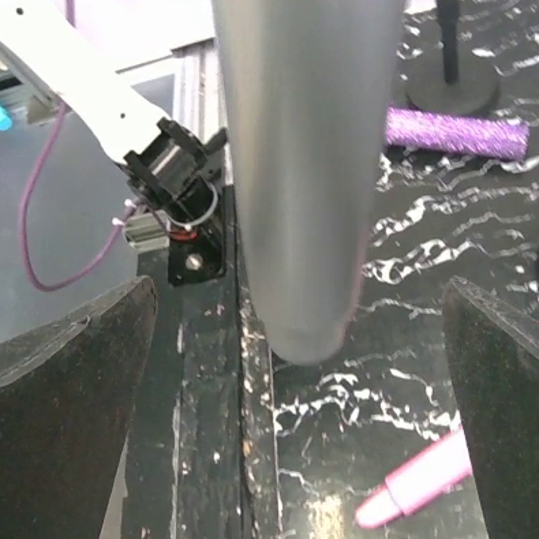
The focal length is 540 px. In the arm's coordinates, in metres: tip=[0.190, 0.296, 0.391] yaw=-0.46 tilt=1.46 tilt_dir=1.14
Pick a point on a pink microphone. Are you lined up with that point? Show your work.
Pink microphone: pixel (441, 464)
Where the gripper would land if lowered vertically: (295, 288)
Error right in the picture ≈ 0.025 m
Error up in the picture ≈ 0.006 m (measured in the arm's xy plane; from this camera angle, the point appears below the landing spot)
Picture right, in the arm's axes = (cos(yaw), sin(yaw)) = (cos(-0.46), sin(-0.46)) = (0.896, -0.444)
Picture up, in the arm's axes = (-sin(yaw), cos(yaw)) = (0.444, 0.896)
Move = error right · picture right + error up · picture up = 0.025 · (0.896, -0.444) + 0.006 · (0.444, 0.896) = (0.025, -0.006) m
Target = tip + move = (0.190, 0.296) + (0.025, -0.006) = (0.215, 0.290) m
Distance to move = √(0.025² + (-0.006)²) = 0.026 m
Lined up (within 0.02 m)? 0.026 ≥ 0.02, so no
